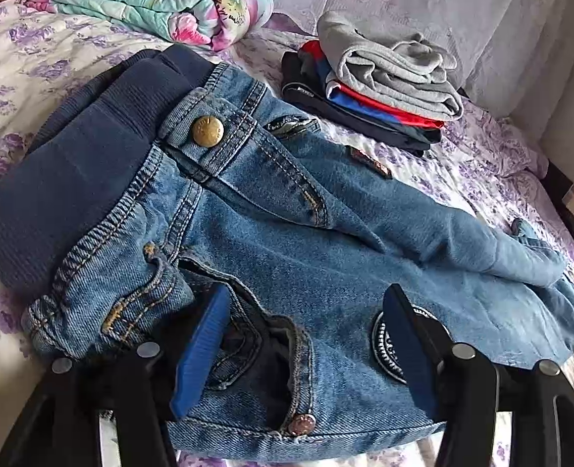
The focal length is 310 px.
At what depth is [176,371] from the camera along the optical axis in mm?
70

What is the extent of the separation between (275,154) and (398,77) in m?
0.342

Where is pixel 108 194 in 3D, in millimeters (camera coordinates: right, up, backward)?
(-68, 14, -104)

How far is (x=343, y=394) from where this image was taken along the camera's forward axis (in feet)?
0.333

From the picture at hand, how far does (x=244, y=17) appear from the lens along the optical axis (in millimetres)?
388

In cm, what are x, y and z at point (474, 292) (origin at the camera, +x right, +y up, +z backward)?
(15.0, -5.0, -21.5)

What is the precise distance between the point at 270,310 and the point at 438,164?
1.525 feet

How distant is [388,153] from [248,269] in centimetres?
32.5

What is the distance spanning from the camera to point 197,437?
79 millimetres

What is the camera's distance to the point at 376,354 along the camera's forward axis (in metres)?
0.126

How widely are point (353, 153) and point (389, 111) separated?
26.9cm

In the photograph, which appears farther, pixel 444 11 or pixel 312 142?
pixel 444 11

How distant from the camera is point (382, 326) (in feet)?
0.460

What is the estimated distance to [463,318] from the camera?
17.5 centimetres

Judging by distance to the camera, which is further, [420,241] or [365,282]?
[420,241]

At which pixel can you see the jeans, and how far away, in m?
(308,235), 0.184 m

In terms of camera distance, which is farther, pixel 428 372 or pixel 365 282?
pixel 365 282

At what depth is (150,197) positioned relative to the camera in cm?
12.1
